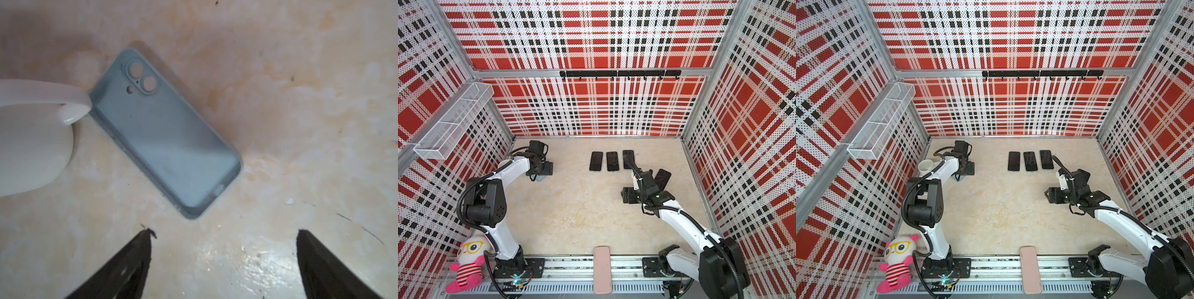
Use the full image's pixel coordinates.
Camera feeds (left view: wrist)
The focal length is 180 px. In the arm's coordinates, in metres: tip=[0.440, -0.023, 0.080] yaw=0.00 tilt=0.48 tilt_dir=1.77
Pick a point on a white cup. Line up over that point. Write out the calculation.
White cup: pixel (16, 143)
Spot straight below the gripper: (230, 199)
Error right in the picture ≈ -0.154 m
Error up in the picture ≈ 0.049 m
Picture right, in the arm's axes = (cos(yaw), sin(yaw)) = (cos(0.00), sin(0.00)) = (1.000, 0.000)
Picture up, in the arm's axes = (-sin(yaw), cos(yaw)) = (0.000, 1.000)
Move = error right * picture right + error up * picture up = -0.154 * (1.000, 0.000) + 0.049 * (0.000, 1.000) = (-0.154, 0.049) m
New position = tip + move = (0.440, -0.023) + (-0.154, 0.049) = (0.286, 0.026) m
Length of the move = sqrt((-0.154)^2 + 0.049^2) = 0.162 m
Lined up before moving (within 0.02 m)? 0.162 >= 0.02, so no
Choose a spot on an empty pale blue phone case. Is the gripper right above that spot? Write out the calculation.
Empty pale blue phone case: pixel (165, 132)
Spot straight below the gripper: (230, 199)
Error right in the picture ≈ -0.061 m
Error up in the picture ≈ 0.058 m
Picture right, in the arm's axes = (cos(yaw), sin(yaw)) = (cos(0.00), sin(0.00)) = (1.000, 0.000)
Picture up, in the arm's axes = (-sin(yaw), cos(yaw)) = (0.000, 1.000)
Move = error right * picture right + error up * picture up = -0.061 * (1.000, 0.000) + 0.058 * (0.000, 1.000) = (-0.061, 0.058) m
New position = tip + move = (0.440, -0.023) + (-0.061, 0.058) = (0.379, 0.035) m
Length of the move = sqrt((-0.061)^2 + 0.058^2) = 0.084 m
Lined up (within 0.02 m)? 0.084 >= 0.02, so no
